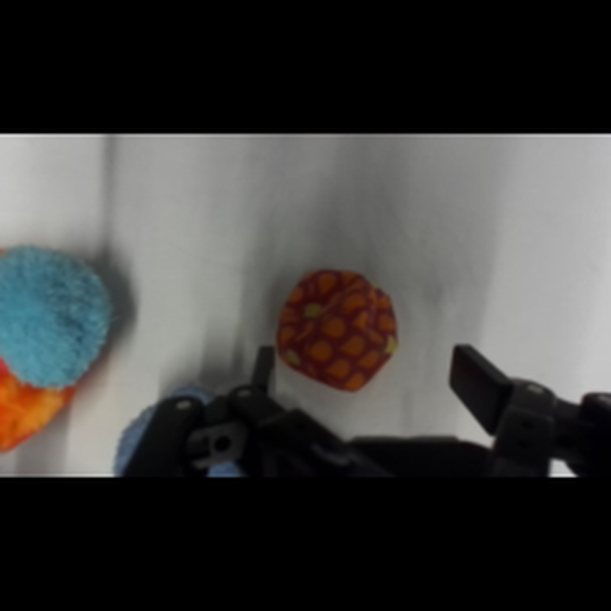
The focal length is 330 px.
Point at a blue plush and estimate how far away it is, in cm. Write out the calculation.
Pixel: (53, 309)
Edges: (55, 252), (55, 385)
Span in pixels = 385 - 252 = 133 px
Actual span ≈ 6.6 cm
Depth = focal length * actual span / span in pixels = 330 * 6.6 / 133 = 16.4 cm
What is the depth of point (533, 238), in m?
0.217
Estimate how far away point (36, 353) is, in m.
0.153
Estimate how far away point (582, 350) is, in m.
0.224
